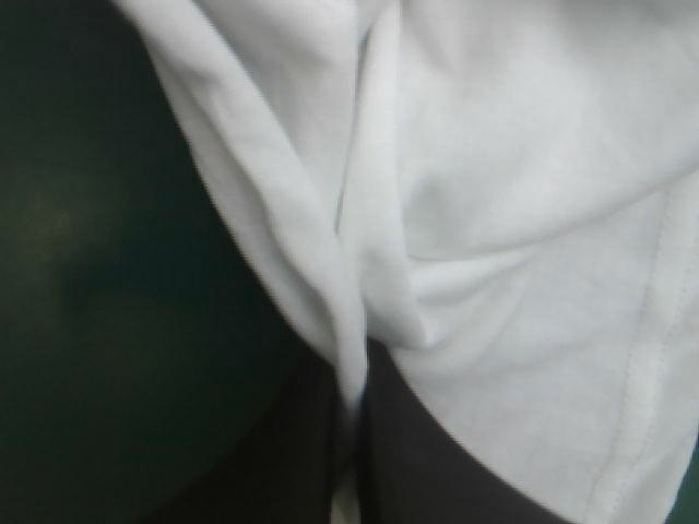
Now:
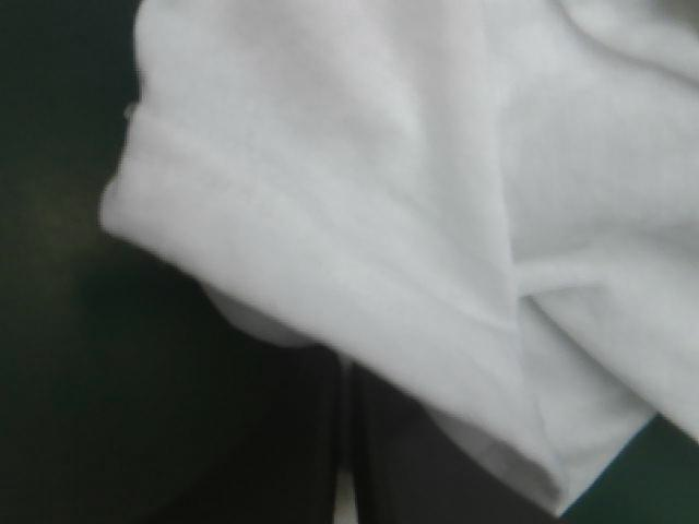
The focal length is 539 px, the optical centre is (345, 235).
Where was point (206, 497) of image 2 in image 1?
on the gripper
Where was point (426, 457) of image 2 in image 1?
on the gripper
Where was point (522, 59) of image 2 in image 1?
out of view
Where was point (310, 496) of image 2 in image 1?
on the gripper
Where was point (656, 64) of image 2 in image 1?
out of view
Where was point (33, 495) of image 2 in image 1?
out of view
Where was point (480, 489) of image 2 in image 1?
on the gripper
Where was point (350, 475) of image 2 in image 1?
on the gripper
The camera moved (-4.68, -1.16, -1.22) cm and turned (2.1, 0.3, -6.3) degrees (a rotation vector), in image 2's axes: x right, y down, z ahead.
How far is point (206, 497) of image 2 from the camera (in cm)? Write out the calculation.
In image 1: it moves with the camera, so can't triangulate
Depth ≈ 6.3 cm
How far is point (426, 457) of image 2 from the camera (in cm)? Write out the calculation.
In image 1: it moves with the camera, so can't triangulate
Depth ≈ 7.3 cm
